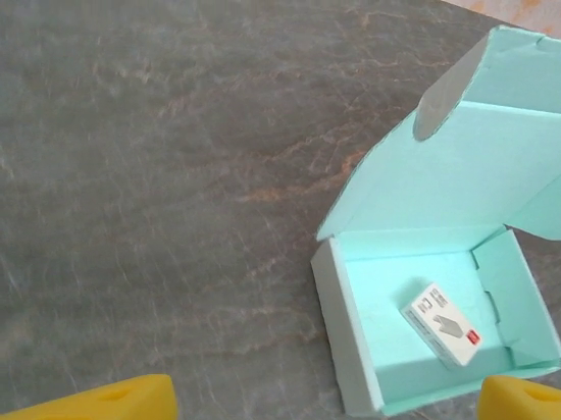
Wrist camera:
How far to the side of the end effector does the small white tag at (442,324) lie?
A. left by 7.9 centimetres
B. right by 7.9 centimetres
B. right by 7.9 centimetres
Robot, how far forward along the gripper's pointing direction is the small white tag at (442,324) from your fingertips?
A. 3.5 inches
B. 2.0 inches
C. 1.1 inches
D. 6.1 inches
D. 6.1 inches
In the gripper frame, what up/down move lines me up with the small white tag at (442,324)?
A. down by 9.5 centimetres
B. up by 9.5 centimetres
A. down by 9.5 centimetres
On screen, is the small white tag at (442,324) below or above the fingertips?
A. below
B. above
B. above
